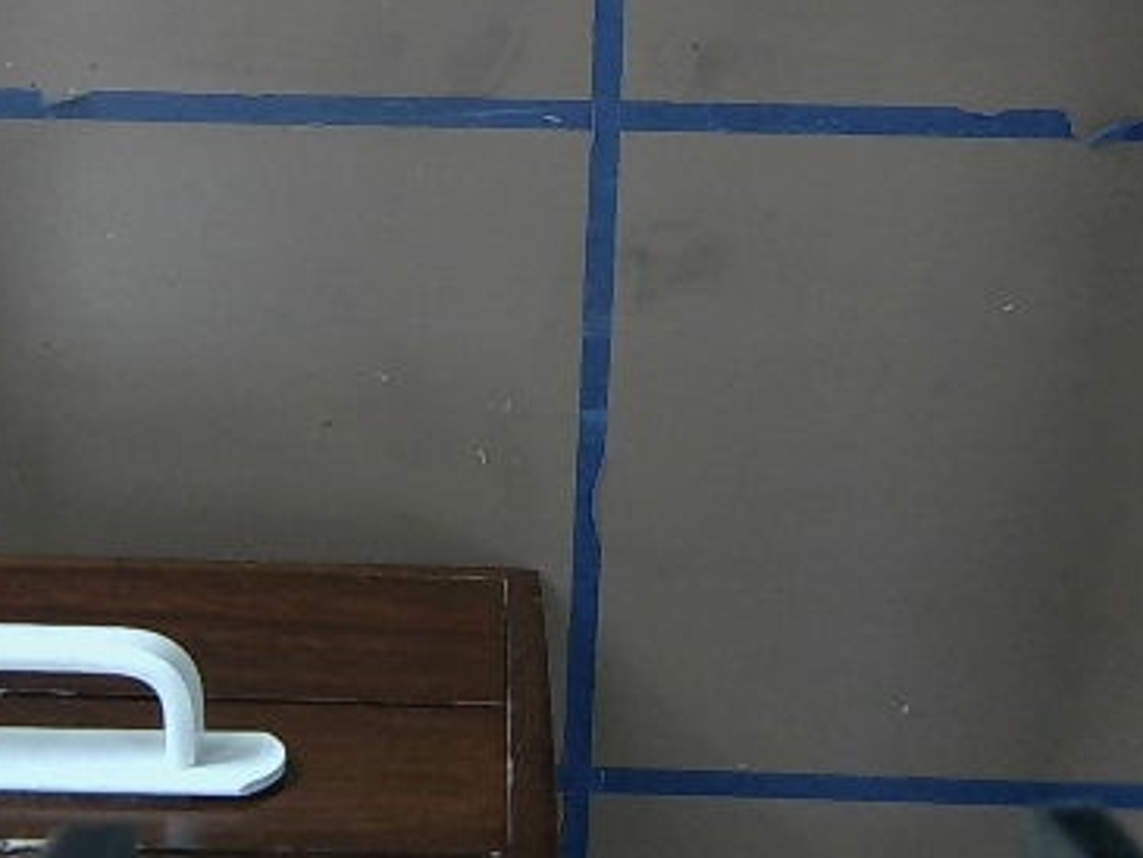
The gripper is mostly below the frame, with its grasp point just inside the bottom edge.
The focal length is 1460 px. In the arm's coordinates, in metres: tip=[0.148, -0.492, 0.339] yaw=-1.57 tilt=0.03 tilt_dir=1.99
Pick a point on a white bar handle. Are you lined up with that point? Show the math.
White bar handle: at (155, 659)
Going straight down, the gripper lands at: (533, 374)
Gap right in the picture ≈ -0.093 m
Gap up in the picture ≈ -0.042 m
Picture right, in the arm's axes = (cos(yaw), sin(yaw)) = (cos(-1.57), sin(-1.57)) = (0.001, -1.000)
Picture up, in the arm's axes = (-sin(yaw), cos(yaw)) = (1.000, 0.001)
Move = gap right * picture right + gap up * picture up = -0.093 * (0.001, -1.000) + (-0.042) * (1.000, 0.001) = (-0.042, 0.093) m
New position = tip + move = (0.148, -0.492) + (-0.042, 0.093) = (0.106, -0.399) m
Length of the move = sqrt((-0.042)^2 + 0.093^2) = 0.102 m
Lined up (within 0.02 m)? 0.102 >= 0.02, so no
